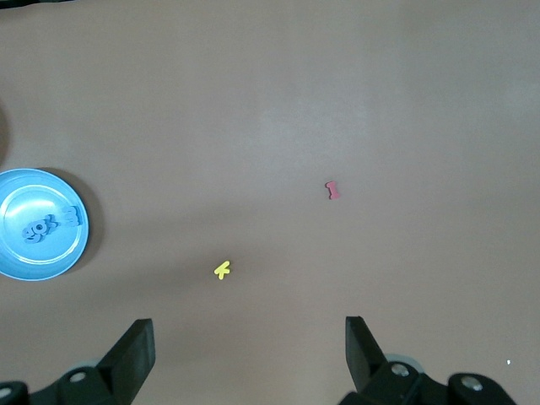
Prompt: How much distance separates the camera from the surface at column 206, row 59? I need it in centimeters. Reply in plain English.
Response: About 56.8 cm.

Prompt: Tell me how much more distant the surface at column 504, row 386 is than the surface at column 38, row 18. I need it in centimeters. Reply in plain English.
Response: 12.6 cm behind.

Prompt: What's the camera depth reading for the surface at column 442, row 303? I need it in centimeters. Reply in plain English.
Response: Somewhere near 64.5 cm.

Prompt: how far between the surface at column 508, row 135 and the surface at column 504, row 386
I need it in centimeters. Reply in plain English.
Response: About 51.4 cm, straight-line.

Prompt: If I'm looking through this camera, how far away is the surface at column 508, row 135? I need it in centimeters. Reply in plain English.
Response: I'd say 61.3 cm.

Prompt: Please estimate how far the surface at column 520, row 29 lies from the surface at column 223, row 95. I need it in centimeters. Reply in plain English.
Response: 55.4 cm or so.

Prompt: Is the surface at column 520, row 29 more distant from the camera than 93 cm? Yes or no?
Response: no

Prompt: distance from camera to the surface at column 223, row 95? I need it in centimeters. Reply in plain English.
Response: Close to 57.7 cm.

